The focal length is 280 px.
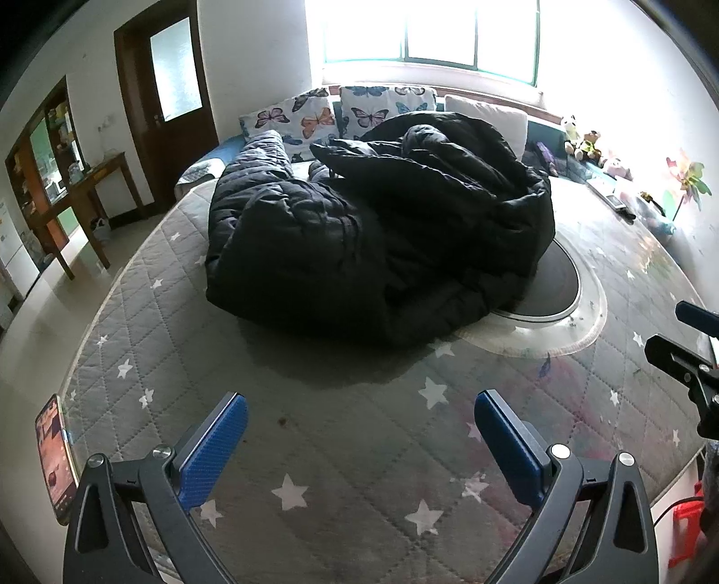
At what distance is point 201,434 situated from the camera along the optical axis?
77mm

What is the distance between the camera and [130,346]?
25.6 centimetres

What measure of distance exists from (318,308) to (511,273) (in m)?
0.199

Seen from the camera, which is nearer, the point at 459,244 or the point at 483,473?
the point at 483,473

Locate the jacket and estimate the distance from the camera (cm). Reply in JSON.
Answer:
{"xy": [378, 243], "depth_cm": 20.4}

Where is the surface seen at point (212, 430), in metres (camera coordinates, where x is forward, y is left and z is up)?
(0.081, 0.052, -0.042)

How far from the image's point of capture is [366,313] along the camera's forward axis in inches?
8.43

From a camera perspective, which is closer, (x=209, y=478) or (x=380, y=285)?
(x=209, y=478)

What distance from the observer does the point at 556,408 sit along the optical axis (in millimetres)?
195

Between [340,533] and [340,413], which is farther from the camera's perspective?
[340,413]

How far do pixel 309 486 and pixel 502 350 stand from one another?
20.7 centimetres

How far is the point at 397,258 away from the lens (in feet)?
0.748

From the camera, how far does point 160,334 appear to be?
10.54 inches

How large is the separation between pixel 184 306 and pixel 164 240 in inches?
8.76

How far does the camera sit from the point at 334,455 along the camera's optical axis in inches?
7.36

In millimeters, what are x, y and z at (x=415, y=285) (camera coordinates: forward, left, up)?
(240, -48, 21)

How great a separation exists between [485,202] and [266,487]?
0.987 ft

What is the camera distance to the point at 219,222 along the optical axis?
25.6cm
